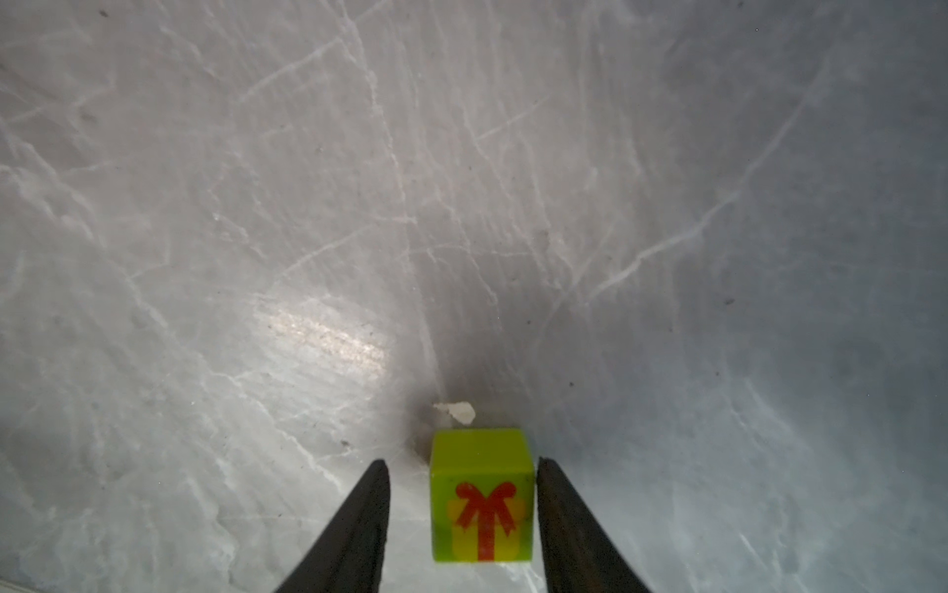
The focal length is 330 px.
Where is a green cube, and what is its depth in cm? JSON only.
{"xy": [482, 462], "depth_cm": 9.3}
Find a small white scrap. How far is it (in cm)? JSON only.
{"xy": [459, 410], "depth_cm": 10.8}
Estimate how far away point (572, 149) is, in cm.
9.3
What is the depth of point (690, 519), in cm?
11.5
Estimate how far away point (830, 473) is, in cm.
11.2
